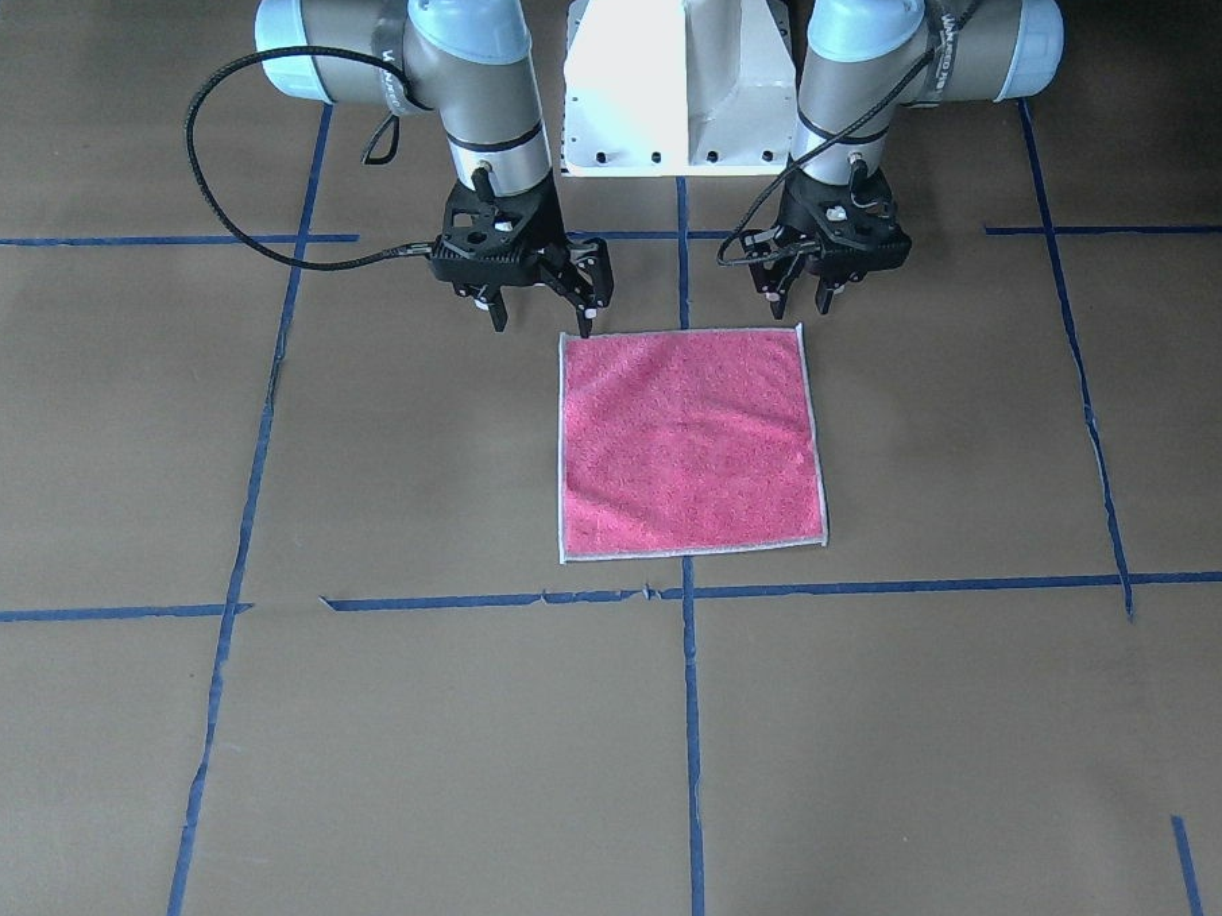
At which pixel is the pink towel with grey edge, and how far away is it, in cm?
(675, 441), 88.8 cm
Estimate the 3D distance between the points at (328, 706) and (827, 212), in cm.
58.2
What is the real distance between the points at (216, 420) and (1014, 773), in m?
0.797
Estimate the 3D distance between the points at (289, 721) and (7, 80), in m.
0.828
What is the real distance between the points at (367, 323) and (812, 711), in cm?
57.8
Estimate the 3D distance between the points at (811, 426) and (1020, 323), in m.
0.255
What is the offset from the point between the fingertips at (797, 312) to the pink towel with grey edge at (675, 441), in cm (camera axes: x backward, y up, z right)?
3.7, -13.0, -11.9
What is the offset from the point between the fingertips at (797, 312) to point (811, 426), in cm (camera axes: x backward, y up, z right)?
1.7, -11.5, 1.2
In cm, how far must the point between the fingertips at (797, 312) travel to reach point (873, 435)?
14.4
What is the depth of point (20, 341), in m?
0.910
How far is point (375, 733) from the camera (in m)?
0.776
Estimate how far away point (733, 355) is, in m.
0.930
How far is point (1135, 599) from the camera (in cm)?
84.9
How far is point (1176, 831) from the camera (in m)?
0.763
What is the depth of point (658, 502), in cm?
86.8
